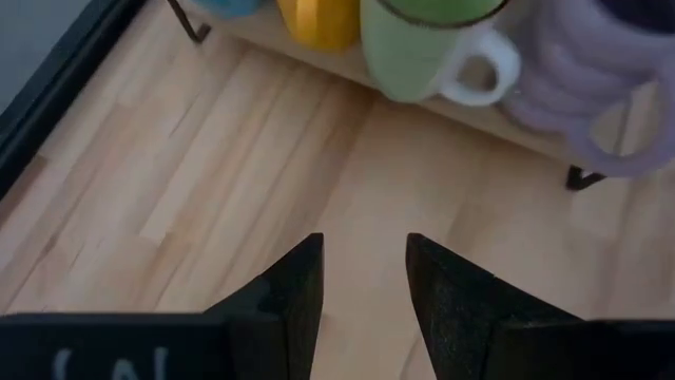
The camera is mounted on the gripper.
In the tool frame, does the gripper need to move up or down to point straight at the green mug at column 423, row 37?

It's up.

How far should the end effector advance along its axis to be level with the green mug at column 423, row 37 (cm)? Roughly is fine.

About 12cm along the axis.

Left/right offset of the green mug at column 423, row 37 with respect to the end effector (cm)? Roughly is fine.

It's 4cm to the right.

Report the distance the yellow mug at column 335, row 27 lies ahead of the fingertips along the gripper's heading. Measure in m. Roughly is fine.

0.19m from the fingertips.

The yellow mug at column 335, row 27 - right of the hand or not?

No.

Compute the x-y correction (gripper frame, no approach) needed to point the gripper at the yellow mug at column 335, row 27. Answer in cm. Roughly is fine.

It's 1cm to the left and 9cm up.

